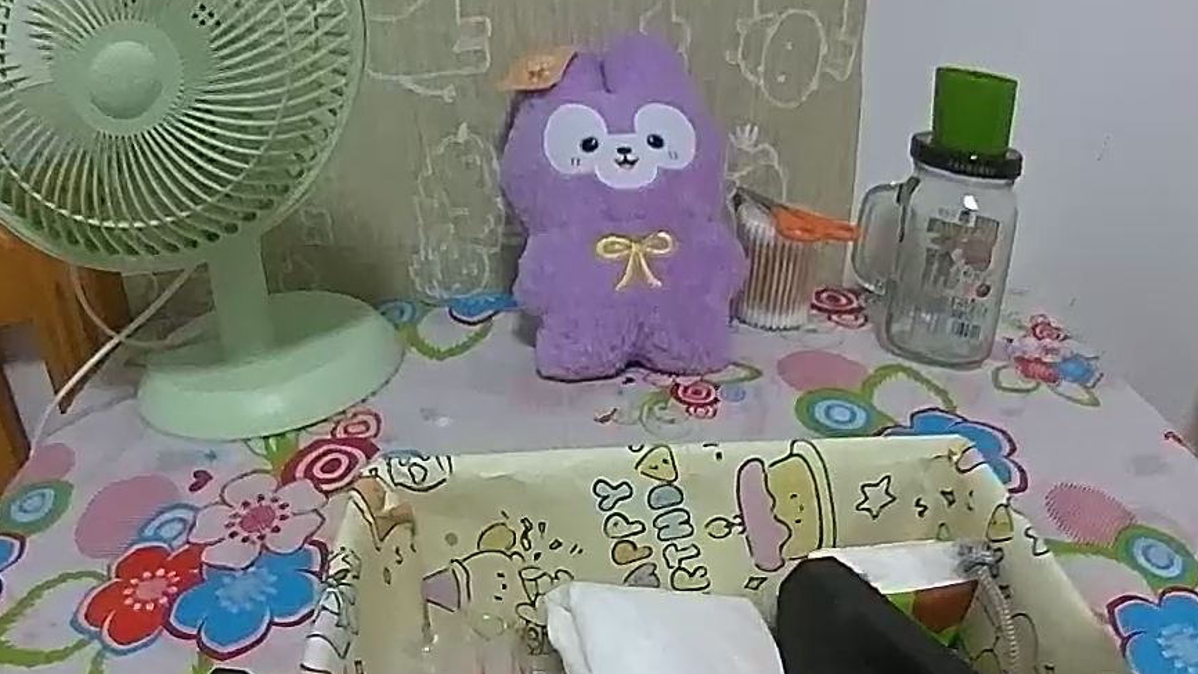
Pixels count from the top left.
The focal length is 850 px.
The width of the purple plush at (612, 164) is 4.8 inches.
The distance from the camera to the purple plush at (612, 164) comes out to 18.9 inches.
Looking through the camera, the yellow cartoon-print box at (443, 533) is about 10.2 inches away.
